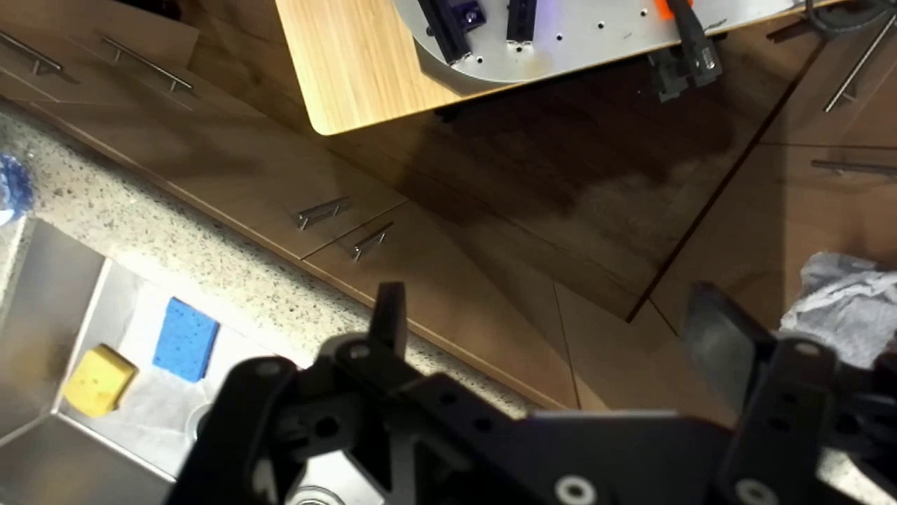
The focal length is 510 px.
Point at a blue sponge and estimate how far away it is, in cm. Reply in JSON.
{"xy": [185, 339], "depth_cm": 73.8}
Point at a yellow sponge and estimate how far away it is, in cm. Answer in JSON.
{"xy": [99, 379], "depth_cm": 77.1}
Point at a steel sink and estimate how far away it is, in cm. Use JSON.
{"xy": [49, 309], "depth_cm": 67.7}
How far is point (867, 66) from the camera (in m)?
0.874
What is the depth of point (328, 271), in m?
0.581
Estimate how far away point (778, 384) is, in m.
0.096
